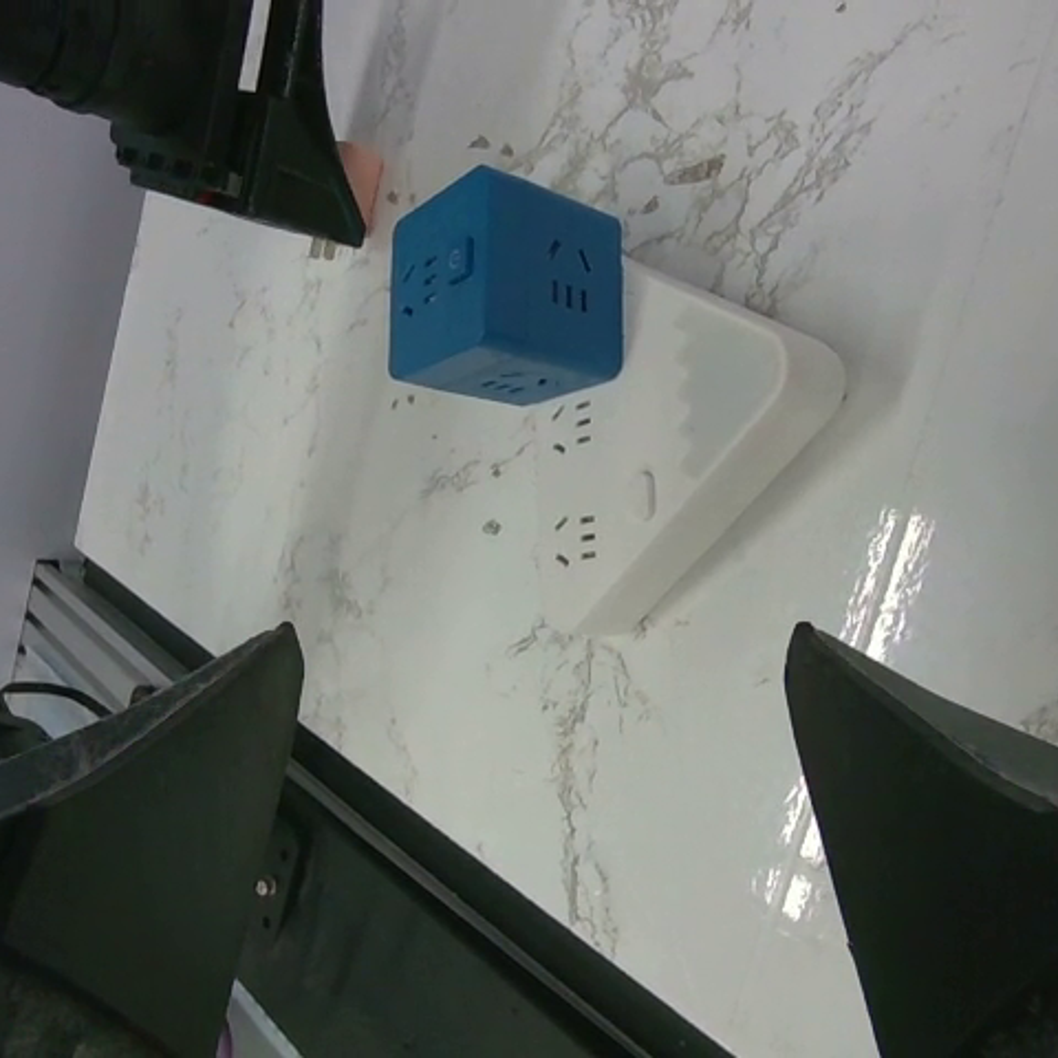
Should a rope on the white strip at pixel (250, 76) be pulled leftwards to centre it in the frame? no
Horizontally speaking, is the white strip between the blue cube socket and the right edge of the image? no
